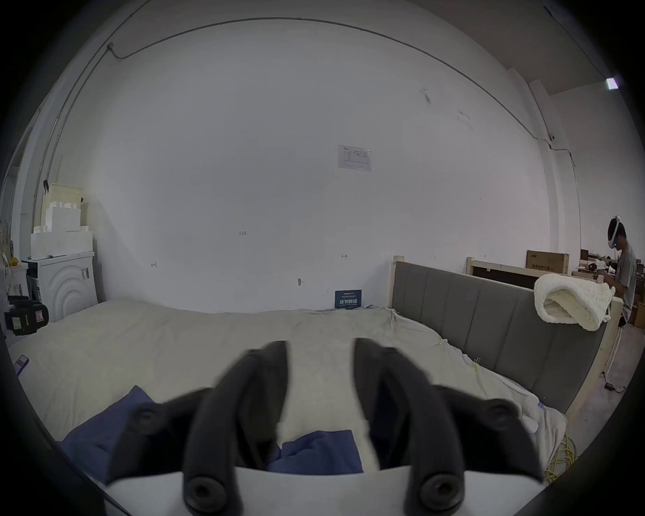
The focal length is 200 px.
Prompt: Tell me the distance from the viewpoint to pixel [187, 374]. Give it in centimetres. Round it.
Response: Depth: 45 cm.

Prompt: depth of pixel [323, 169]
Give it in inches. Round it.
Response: Looks like 45 in.

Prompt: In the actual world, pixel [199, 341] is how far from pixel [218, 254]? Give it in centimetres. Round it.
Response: Roughly 55 cm.

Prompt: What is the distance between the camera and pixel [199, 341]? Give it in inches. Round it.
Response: The depth is 27 in.

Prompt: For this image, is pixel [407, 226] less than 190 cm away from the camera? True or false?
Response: true

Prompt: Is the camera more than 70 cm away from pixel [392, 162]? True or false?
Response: true

